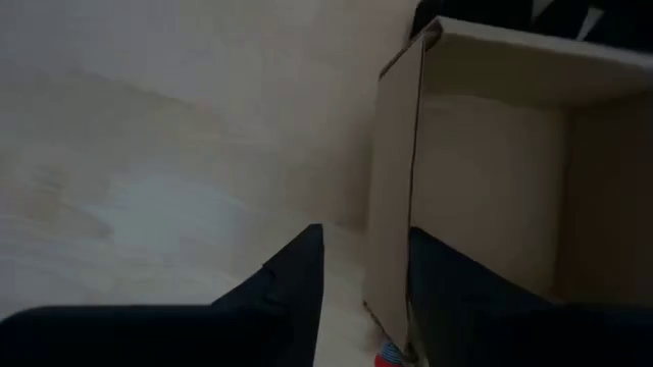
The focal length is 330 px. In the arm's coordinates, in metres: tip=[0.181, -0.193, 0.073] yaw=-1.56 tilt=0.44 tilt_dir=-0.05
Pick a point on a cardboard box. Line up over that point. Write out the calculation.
Cardboard box: pixel (490, 173)
Spot straight below the gripper: (343, 228)
Offset right in the image: about 0.079 m
Offset up in the image: about 0.030 m
Image right, in the arm's axes = (cos(yaw), sin(yaw)) = (cos(-1.56), sin(-1.56)) = (0.011, -1.000)
Image up, in the arm's axes = (-sin(yaw), cos(yaw)) = (1.000, 0.011)
Move = offset right * image right + offset up * image up = 0.079 * (0.011, -1.000) + 0.030 * (1.000, 0.011) = (0.031, -0.079) m
Goal = tip + move = (0.181, -0.193) + (0.031, -0.079) = (0.212, -0.272) m
Length of the move = sqrt(0.031^2 + (-0.079)^2) = 0.085 m
Lined up before the move (within 0.02 m)? 0.085 >= 0.02, so no
